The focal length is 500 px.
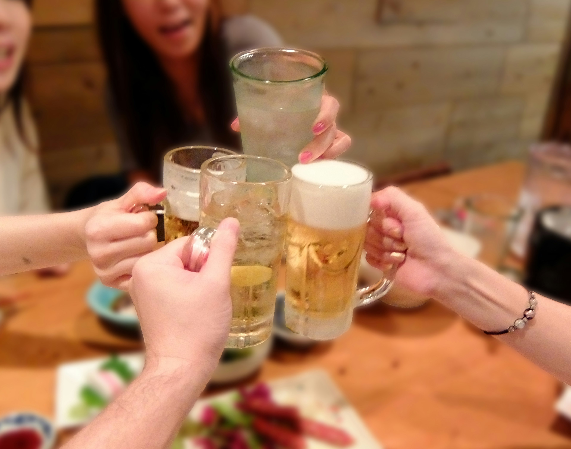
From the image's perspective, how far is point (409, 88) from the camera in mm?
2996

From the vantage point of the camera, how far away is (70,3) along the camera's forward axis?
2.05m

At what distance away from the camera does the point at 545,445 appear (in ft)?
3.32

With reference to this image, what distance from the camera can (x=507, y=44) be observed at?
327cm

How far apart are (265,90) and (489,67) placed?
312 centimetres

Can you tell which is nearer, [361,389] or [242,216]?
[242,216]

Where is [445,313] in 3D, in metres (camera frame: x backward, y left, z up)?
(-1.37, -0.44, -0.24)

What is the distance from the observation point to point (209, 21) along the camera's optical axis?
1.68 m

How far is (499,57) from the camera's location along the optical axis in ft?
10.7

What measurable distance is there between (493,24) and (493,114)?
23.9 inches

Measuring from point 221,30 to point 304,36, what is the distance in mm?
918

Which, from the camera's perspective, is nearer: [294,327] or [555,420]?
[294,327]

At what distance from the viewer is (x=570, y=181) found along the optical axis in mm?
1604

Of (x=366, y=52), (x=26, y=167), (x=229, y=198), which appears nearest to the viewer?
(x=229, y=198)

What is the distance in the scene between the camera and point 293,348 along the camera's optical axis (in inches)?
48.4

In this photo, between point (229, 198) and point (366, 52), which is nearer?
point (229, 198)

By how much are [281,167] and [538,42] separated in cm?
348

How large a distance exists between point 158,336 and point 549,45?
3763mm

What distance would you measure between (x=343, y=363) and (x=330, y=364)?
0.03 meters

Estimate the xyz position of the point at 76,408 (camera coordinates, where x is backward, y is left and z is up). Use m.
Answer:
(-1.04, 0.43, -0.38)

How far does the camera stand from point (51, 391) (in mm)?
1093

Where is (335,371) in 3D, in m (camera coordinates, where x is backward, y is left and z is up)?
(-1.18, -0.12, -0.35)

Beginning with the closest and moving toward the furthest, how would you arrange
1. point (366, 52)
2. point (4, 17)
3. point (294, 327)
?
point (294, 327) < point (4, 17) < point (366, 52)
